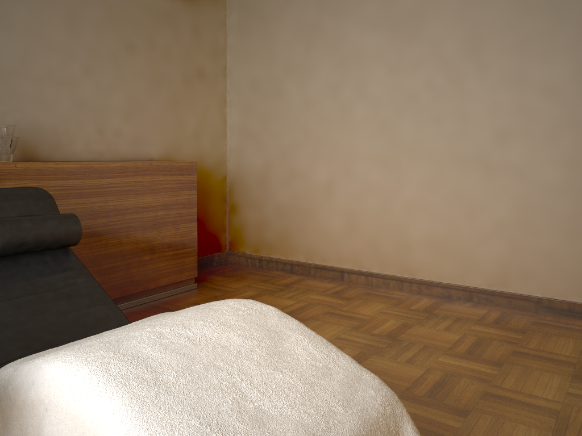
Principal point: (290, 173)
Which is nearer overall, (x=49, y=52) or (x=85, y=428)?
(x=85, y=428)

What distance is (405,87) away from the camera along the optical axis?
343 centimetres

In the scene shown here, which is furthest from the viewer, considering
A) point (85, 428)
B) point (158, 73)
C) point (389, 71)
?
point (158, 73)

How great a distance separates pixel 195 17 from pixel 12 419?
346 cm

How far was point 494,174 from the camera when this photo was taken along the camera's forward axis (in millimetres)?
3112

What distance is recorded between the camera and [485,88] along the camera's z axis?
3131mm

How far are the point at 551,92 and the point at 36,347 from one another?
286cm

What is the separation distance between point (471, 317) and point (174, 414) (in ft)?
7.79

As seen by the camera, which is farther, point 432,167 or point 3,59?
point 432,167

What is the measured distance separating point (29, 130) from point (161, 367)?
2427 mm

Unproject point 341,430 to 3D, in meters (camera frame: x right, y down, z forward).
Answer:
(0.10, 0.53, 1.03)

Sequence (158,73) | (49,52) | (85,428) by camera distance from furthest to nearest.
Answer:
(158,73), (49,52), (85,428)

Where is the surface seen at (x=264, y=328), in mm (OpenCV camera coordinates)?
(-69, 397, 1280)

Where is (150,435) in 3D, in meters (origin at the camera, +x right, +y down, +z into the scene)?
(-0.24, 0.46, 0.87)

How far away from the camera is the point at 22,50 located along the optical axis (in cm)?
294

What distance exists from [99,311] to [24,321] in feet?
0.81

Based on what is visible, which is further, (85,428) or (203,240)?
(203,240)

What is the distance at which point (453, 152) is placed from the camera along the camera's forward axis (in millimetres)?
3253

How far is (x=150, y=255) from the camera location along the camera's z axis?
318 cm

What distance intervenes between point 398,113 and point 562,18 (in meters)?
1.12

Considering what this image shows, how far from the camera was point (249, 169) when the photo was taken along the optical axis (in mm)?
4251

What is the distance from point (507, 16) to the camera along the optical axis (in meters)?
3.05

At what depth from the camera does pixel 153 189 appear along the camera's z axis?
3187 mm
